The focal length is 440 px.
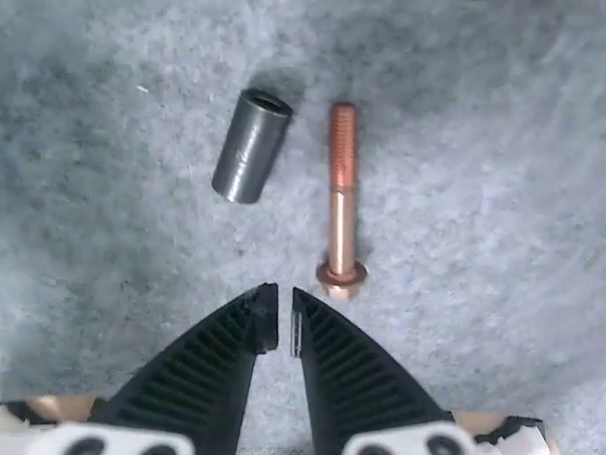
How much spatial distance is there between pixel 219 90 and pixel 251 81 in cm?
1.1

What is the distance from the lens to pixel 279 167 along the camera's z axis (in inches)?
6.29

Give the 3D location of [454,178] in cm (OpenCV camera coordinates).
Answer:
(5.7, -1.9, 16.5)

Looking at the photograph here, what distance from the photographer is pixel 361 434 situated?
8.1cm

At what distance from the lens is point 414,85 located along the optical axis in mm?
147

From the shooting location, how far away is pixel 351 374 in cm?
9.6

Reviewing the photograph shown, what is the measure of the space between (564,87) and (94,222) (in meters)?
0.18

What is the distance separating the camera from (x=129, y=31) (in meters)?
0.14

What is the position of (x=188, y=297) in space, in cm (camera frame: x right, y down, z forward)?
(-4.9, 3.0, 18.9)

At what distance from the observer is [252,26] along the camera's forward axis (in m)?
0.14

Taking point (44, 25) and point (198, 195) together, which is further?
point (198, 195)

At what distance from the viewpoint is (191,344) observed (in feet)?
0.34

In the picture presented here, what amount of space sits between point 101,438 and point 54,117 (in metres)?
0.11

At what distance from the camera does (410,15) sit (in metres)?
0.14

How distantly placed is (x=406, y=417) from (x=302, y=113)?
10.2cm

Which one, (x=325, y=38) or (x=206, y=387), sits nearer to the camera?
(x=206, y=387)

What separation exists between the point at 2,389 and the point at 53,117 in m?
0.14

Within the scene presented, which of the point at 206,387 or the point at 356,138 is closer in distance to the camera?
the point at 206,387

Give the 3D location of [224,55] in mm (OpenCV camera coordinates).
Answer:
(-25, -54, 140)

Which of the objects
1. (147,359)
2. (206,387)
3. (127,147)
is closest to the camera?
(206,387)

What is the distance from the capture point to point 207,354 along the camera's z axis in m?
0.10

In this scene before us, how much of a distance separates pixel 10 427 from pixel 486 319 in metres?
0.23

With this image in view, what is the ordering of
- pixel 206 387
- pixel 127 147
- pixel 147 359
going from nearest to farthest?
pixel 206 387, pixel 127 147, pixel 147 359
